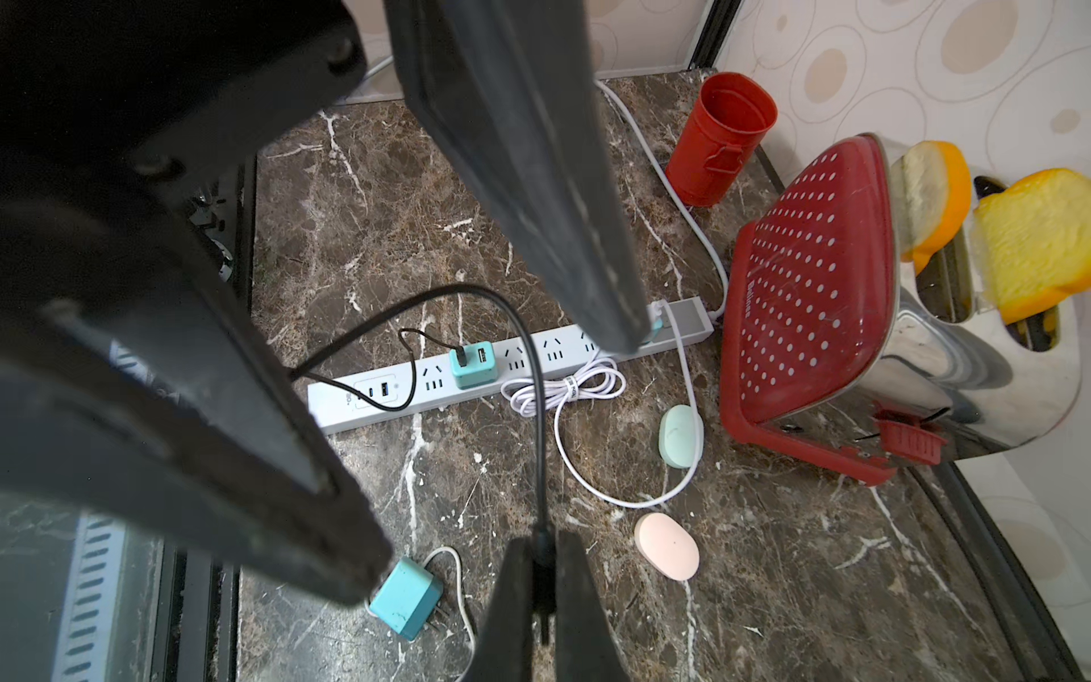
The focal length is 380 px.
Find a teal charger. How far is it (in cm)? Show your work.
Location: (472, 365)
Edge pixels: (451, 371), (495, 360)
Span in pixels = sqrt((495 - 451)^2 + (371 - 360)^2) = 45 px
Physical span ≈ 4.0 cm
Depth = focal length * physical span / span in pixels = 380 * 4.0 / 45 = 33.8 cm
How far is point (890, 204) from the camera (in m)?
0.29
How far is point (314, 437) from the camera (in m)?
0.07
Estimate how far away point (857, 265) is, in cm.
28.5
